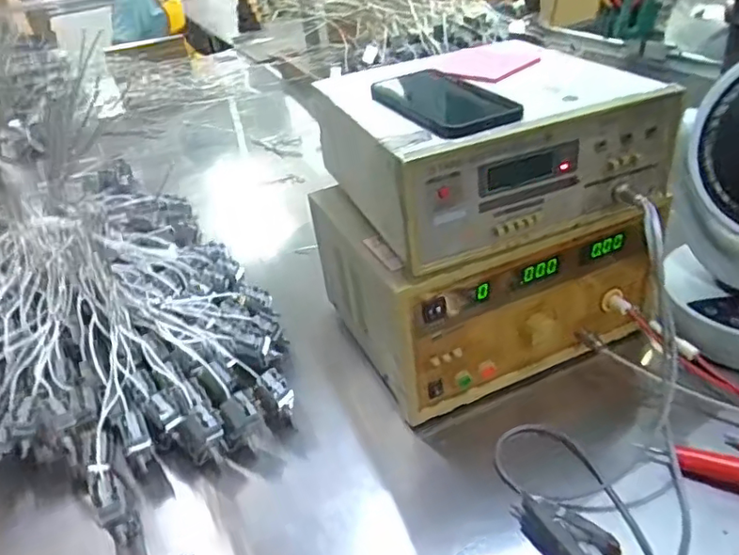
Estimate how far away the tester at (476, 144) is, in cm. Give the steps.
Edge pixels: (329, 172), (683, 87)
Actual size ≈ 36.6 cm
Apparent size = sqrt((683 - 329)^2 + (172 - 87)^2) = 364 px
Focal length ≈ 590 px
Distance from the camera = focal length * actual size / apparent size = 590 * 36.6 / 364 = 59.3 cm
